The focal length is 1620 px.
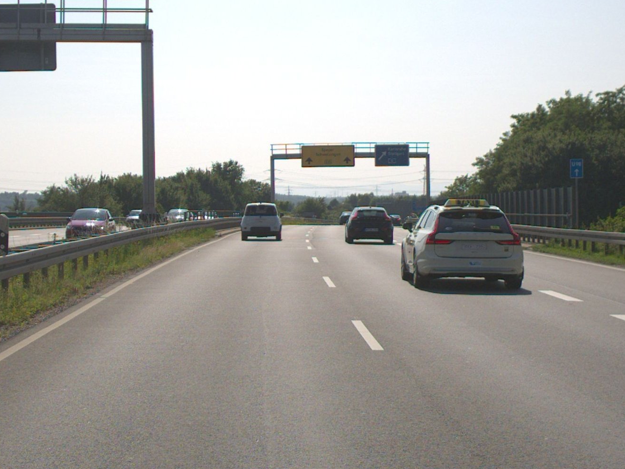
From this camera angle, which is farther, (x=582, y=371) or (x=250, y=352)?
(x=250, y=352)

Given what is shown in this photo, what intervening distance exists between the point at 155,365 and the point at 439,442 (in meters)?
5.06

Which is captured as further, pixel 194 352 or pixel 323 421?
pixel 194 352

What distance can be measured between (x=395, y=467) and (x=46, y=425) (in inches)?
110

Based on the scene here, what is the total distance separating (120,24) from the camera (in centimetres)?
5103

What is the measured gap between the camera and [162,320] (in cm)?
2070

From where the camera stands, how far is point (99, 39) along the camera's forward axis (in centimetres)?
5066

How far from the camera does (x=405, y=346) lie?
686 inches

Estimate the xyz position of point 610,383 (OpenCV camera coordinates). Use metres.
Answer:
(2.58, 1.28, 14.10)

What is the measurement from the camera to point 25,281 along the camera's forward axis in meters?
23.0

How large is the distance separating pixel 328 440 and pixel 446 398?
2673 millimetres

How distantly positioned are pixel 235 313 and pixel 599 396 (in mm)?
9542

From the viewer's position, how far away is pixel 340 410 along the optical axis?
12.0m

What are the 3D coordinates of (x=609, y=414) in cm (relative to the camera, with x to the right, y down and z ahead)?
(220, 132, 1206)

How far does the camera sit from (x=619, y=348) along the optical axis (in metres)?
17.5

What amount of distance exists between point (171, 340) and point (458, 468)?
27.7 feet

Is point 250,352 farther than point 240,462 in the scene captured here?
Yes

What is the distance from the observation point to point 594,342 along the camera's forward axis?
18.3 meters

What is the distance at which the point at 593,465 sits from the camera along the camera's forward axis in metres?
9.70

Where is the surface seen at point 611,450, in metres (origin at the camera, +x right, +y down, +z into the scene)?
(1.87, 1.35, 10.23)

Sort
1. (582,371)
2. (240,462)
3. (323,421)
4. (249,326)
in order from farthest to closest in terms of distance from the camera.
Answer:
(249,326), (582,371), (323,421), (240,462)

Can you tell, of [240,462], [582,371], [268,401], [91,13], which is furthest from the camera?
[91,13]

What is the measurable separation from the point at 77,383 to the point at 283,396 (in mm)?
1831
